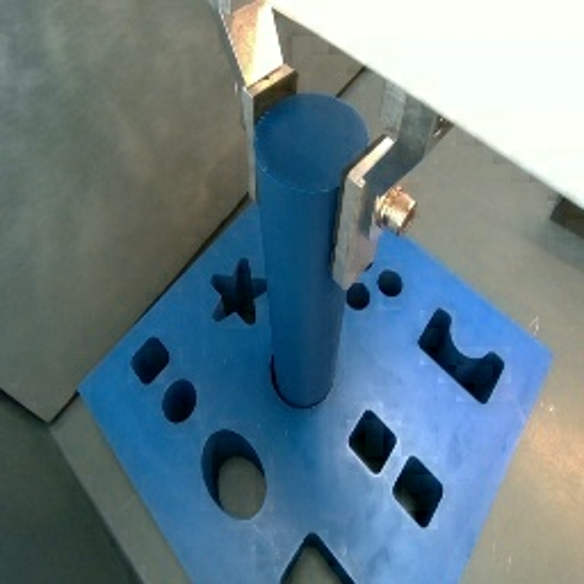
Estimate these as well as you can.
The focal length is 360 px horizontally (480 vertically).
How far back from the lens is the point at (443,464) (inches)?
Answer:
Approximately 8 inches.
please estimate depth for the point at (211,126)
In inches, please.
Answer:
Approximately 14 inches.
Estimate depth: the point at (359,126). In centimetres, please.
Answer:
Approximately 13 centimetres.
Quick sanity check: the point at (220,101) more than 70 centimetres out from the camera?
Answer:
Nope.
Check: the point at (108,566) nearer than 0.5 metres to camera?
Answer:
Yep.
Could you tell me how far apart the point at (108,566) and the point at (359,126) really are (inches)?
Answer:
Approximately 10 inches.
